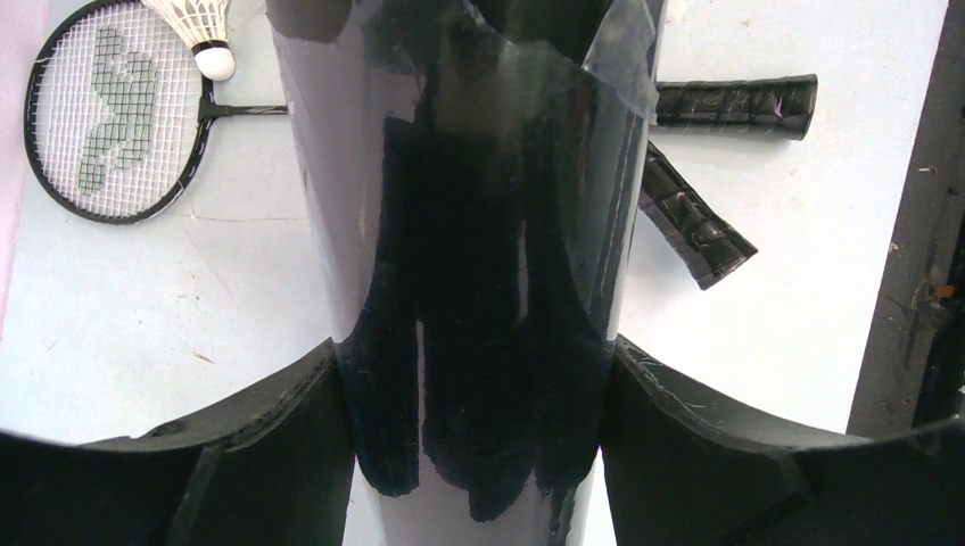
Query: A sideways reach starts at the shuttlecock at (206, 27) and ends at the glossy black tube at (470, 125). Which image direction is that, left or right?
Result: Right
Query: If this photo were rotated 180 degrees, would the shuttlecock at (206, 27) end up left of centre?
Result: No
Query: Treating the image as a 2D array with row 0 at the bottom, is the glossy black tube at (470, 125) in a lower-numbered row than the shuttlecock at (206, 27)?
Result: Yes
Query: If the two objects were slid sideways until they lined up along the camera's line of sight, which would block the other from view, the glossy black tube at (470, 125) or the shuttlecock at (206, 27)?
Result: The glossy black tube
